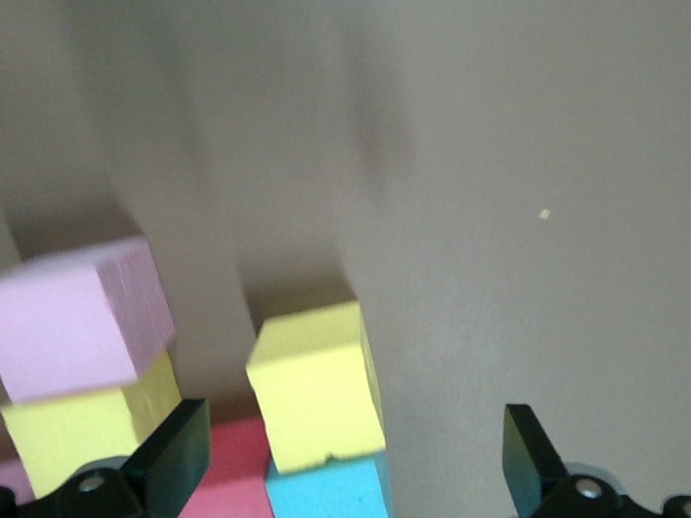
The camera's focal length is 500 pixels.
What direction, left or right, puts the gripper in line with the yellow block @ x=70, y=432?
left
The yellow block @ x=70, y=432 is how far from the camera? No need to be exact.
0.24m
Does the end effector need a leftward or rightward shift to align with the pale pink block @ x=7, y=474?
left
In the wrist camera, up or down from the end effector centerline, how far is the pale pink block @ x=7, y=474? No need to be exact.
down: 0.09m
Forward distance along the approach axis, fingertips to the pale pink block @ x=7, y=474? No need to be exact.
0.13m
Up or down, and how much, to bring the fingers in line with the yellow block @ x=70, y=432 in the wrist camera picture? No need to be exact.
down: 0.04m
